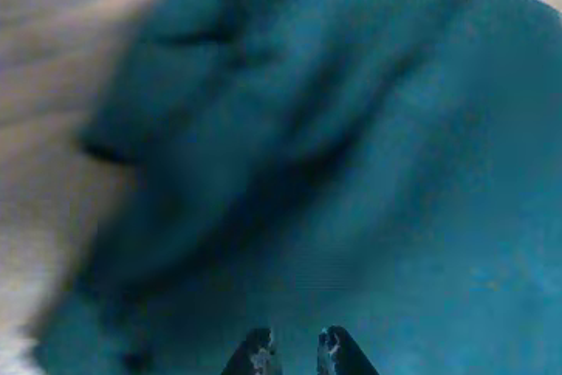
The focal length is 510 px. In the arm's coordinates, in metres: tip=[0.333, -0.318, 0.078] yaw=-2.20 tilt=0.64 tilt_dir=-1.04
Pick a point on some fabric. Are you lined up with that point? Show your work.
Fabric: pixel (431, 183)
Spot straight below the gripper: (234, 304)
Gap right in the image ≈ 0.069 m
Gap up in the image ≈ 0.041 m
Image right, in the arm's axes = (cos(yaw), sin(yaw)) = (cos(-2.20), sin(-2.20)) = (-0.589, -0.808)
Image up, in the arm's axes = (-sin(yaw), cos(yaw)) = (0.808, -0.589)
Move = gap right × image right + gap up × image up = 0.069 × (-0.589, -0.808) + 0.041 × (0.808, -0.589) = (-0.008, -0.080) m
Goal = tip + move = (0.333, -0.318) + (-0.008, -0.080) = (0.325, -0.398) m
Length of the move = √((-0.008)² + (-0.080)²) = 0.080 m
Lined up (within 0.02 m)? 0.080 ≥ 0.02, so no
